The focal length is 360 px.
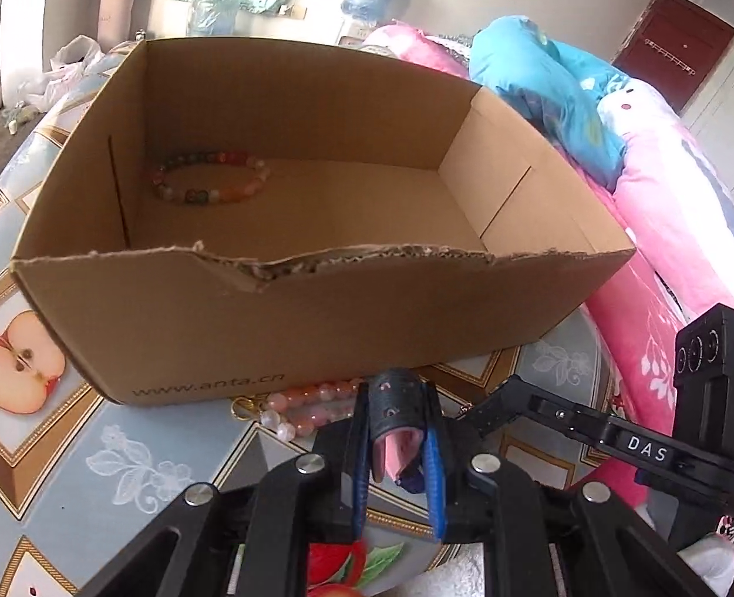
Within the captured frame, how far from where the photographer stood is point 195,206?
0.23 m

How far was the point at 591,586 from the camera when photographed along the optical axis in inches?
1.56

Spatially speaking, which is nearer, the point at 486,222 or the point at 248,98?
the point at 248,98

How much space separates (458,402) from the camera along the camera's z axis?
222 millimetres

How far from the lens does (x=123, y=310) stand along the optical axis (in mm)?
94

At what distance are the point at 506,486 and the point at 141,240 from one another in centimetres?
24.0

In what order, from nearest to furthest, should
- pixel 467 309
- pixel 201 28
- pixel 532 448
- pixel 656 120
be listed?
pixel 467 309, pixel 532 448, pixel 656 120, pixel 201 28

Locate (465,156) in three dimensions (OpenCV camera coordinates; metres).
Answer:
(0.091, -0.135, 0.316)

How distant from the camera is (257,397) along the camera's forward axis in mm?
185

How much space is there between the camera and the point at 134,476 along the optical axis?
0.14 m

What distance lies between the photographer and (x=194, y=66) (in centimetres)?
19.9

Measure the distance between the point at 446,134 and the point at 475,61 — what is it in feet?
1.02

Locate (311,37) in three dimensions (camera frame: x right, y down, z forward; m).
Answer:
(-0.339, -1.475, 1.654)

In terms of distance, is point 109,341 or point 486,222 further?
point 486,222

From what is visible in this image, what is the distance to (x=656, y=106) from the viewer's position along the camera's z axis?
17.81 inches

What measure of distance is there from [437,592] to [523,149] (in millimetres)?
326

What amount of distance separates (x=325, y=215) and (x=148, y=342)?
17.9 centimetres

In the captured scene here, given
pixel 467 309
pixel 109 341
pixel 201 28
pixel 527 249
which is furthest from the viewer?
pixel 201 28

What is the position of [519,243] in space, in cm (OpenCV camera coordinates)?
(12.0, -4.4, 26.9)

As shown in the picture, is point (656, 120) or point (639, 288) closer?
point (639, 288)

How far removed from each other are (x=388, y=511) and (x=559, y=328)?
21.0 centimetres

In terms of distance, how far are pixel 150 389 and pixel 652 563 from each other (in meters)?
0.19

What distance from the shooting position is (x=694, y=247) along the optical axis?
333 millimetres
